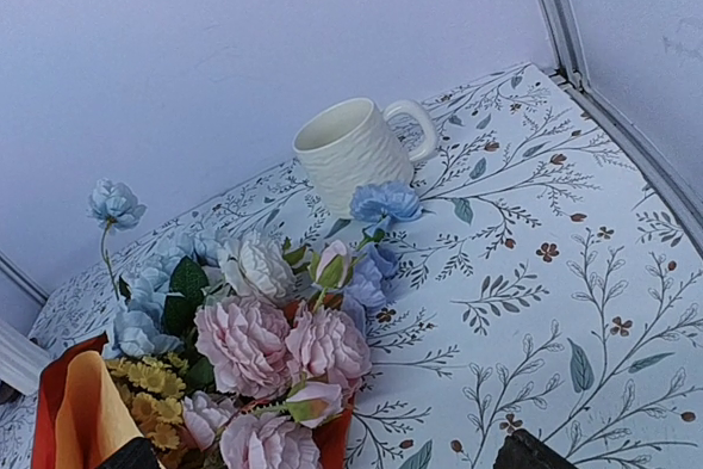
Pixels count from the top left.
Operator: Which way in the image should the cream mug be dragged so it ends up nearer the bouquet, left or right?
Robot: left
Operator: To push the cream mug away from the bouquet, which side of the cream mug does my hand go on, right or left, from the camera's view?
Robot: left
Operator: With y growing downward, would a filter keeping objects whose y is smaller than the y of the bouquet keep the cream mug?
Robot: yes
